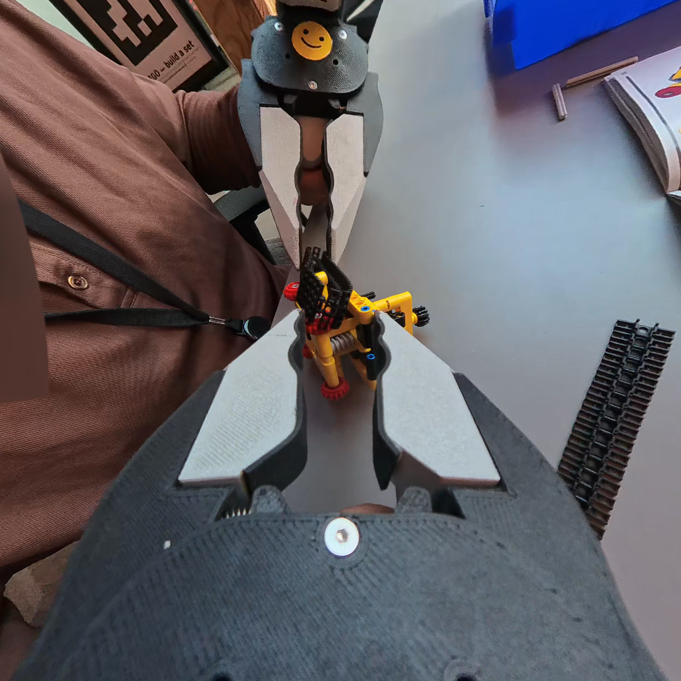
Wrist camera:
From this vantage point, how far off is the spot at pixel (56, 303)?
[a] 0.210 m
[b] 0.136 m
a
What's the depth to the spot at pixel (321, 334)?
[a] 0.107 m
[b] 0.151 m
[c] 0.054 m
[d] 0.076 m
b
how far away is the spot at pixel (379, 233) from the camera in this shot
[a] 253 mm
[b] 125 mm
a
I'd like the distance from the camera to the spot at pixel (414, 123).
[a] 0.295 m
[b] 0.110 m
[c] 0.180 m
a
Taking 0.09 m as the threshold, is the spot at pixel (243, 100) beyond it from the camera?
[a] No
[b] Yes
b
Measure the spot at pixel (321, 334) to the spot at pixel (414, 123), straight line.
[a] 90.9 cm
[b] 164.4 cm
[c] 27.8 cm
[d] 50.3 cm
c
